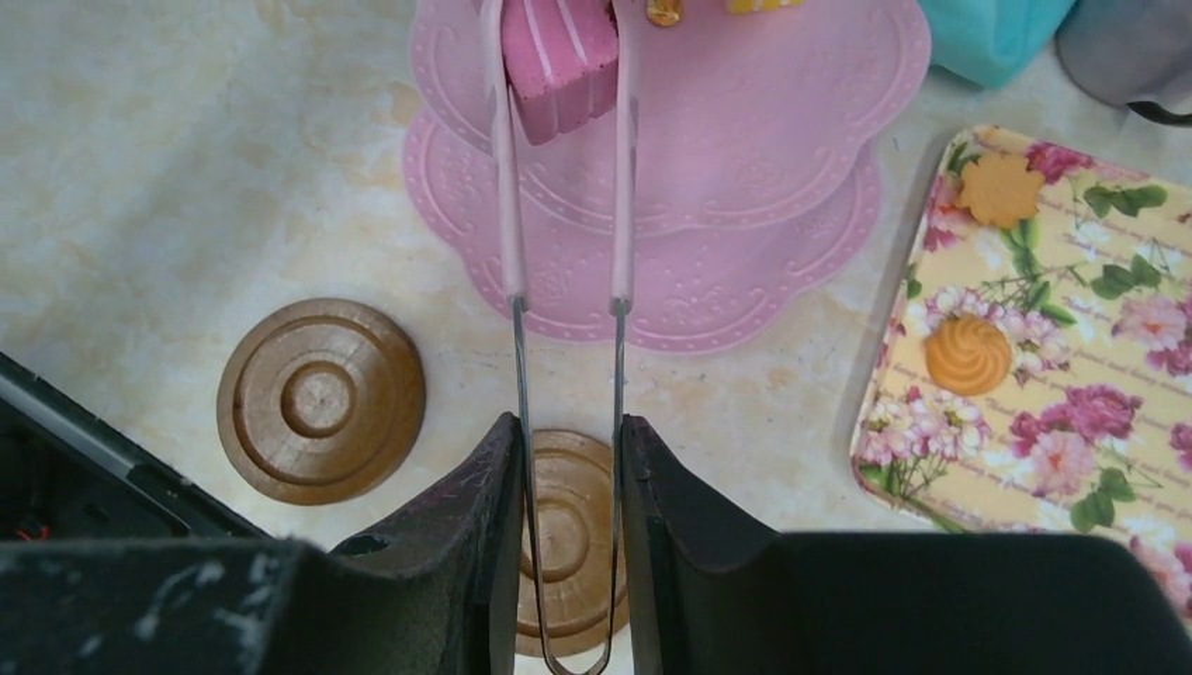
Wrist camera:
1. A list sorted from nearest to farthest from the camera puts the orange swirl cake seen at x=970, y=357 before the pink cake seen at x=557, y=31. Is that order wrong or correct?
A: wrong B: correct
A
2. Sweeping your eyes across from the right edge, would the teal fabric seen at x=991, y=34 be seen before or after the midpoint?
A: before B: after
A
3. If this image were displayed mirrored, would the orange swirl cake seen at x=970, y=357 show up on the left or right half?
A: right B: left
B
4. If the camera pans steadily, which direction, left or right, makes the teal fabric seen at x=991, y=34 drop out of view soonest?
A: right B: left
B
5. In top-left-origin pixel coordinates, would checking whether the y of the orange swirl cake seen at x=970, y=357 is below the y of the pink cake seen at x=557, y=31 numerically return true?
A: no B: yes
A
6. For someone behind the camera facing the same way, is the orange swirl cake seen at x=970, y=357 on their left-hand side?
A: yes B: no
B
